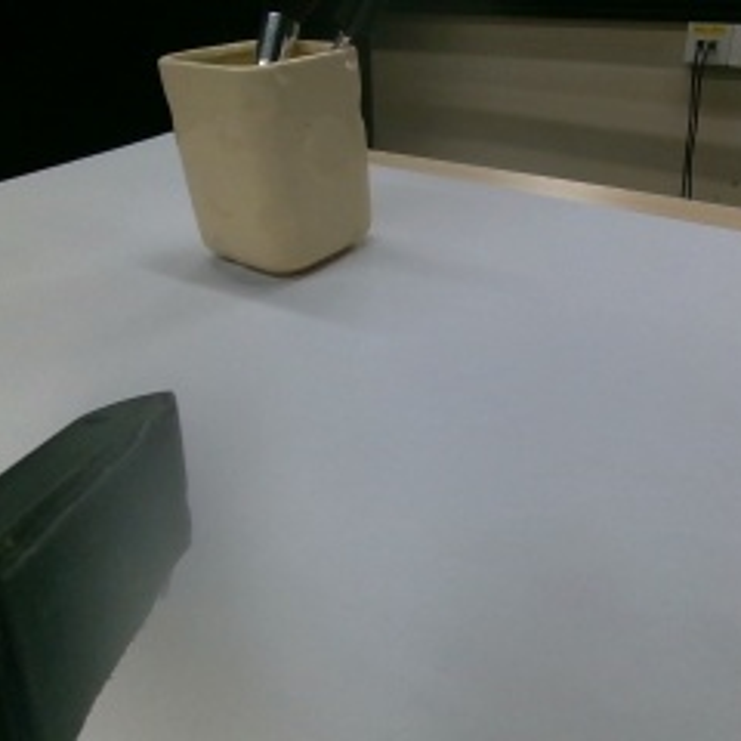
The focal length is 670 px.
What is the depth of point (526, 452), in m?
0.241
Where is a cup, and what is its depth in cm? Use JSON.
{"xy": [270, 149], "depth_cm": 32.6}
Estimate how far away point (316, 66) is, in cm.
32.7
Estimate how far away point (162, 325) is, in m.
0.329
